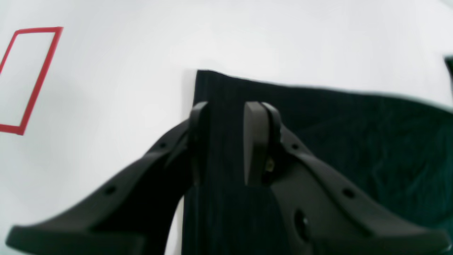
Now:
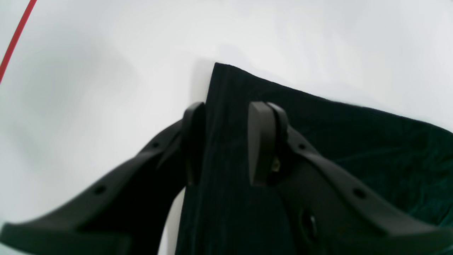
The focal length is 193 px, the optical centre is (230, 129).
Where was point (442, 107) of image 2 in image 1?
[387, 78]
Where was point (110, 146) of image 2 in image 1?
[125, 137]
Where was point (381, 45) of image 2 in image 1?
[326, 39]
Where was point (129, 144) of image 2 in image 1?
[139, 134]
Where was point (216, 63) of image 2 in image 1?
[198, 71]
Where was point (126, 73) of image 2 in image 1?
[133, 84]
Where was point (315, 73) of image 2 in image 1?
[277, 66]
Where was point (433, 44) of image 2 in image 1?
[369, 32]
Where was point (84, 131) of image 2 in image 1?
[104, 129]
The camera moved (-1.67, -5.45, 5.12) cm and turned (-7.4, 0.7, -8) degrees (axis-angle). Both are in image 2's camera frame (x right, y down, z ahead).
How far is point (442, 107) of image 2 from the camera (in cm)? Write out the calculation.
Same point in image 1: (387, 78)
Lens distortion: too large to triangulate
Depth by eye ≈ 23.8 cm
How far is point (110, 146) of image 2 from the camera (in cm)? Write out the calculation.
Same point in image 1: (125, 137)
Lens distortion: small
Corrected for the turn = (125, 137) rotated by (7.4, -0.7, 8) degrees = (123, 97)
Shift in y = 97 − 146 = -49 px
Pixels from centre = 97 − 129 = -32 px
Depth = (focal length × move down − pixels from centre × move ahead) ÷ shift = (193 × (-5.45) − (-32) × 5.12) ÷ (-49) = (-1051.85 − (-163.84)) ÷ (-49) = -888.01 ÷ (-49) = 18.1 cm
